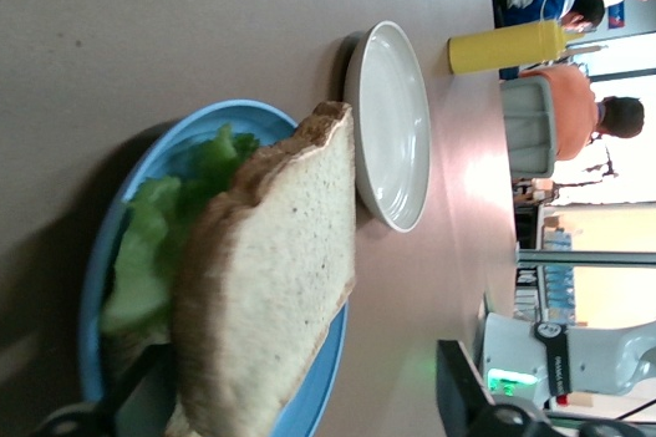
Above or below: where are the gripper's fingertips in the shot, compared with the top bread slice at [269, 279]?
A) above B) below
B) below

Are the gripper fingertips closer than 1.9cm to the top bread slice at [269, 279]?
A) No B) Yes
A) No

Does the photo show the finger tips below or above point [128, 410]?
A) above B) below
A) above

